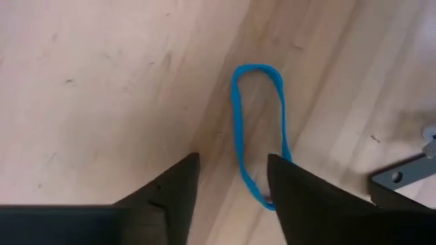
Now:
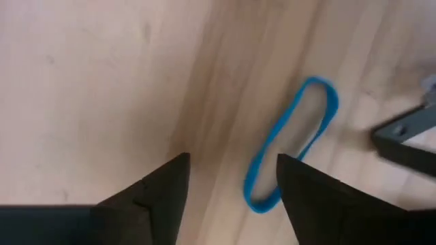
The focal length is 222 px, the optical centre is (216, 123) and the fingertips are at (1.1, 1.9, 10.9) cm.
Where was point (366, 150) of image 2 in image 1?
[364, 193]
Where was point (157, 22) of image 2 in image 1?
[181, 50]
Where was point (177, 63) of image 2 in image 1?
[195, 92]
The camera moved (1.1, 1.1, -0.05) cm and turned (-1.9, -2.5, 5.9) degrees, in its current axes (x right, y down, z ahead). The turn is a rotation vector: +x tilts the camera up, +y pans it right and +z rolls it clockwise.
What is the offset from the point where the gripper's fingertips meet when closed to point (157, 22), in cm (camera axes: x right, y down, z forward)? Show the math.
In image 1: (181, 50)
Lens distortion: small
With the camera's turn undone = (181, 50) rotated by (1.9, 2.5, -5.9) degrees = (183, 46)
Shift in x = 183 - 157 = 26 px
Pixels from centre = 183 - 216 = -33 px
Depth = (focal length * move right - pixels from centre * move ahead) / shift = (222 * 1.1 - (-33) * (-0.05)) / 26 = (244.2 - 1.65) / 26 = 242.55 / 26 = 9.3 cm
Right of the camera = (x - centre x) * depth / focal length = (157 - 216) * 9.3 / 222 = -2.5 cm
Down from the camera = (y - centre y) * depth / focal length = (22 - 123) * 9.3 / 222 = -4.2 cm
Offset = (right, down, depth) - fingertips = (-2.5, -4.2, 9.3) - (1.1, 1.9, 10.9) = (-3.6, -6.1, -1.6) cm
Between the fingers? no
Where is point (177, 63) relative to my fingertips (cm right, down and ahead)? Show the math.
In image 1: (195, 92)
Lens distortion: small
With the camera's turn undone = (195, 92) rotated by (1.9, 2.5, -5.9) degrees = (201, 86)
Shift in x = 201 - 177 = 24 px
Pixels from centre = 201 - 216 = -15 px
Depth = (focal length * move right - pixels from centre * move ahead) / shift = (222 * 1.1 - (-15) * (-0.05)) / 24 = (244.2 - 0.75) / 24 = 243.45 / 24 = 10.1 cm
Right of the camera = (x - centre x) * depth / focal length = (177 - 216) * 10.1 / 222 = -1.8 cm
Down from the camera = (y - centre y) * depth / focal length = (63 - 123) * 10.1 / 222 = -2.7 cm
Offset = (right, down, depth) - fingertips = (-1.8, -2.7, 10.1) - (1.1, 1.9, 10.9) = (-2.9, -4.6, -0.8) cm
Between the fingers? no
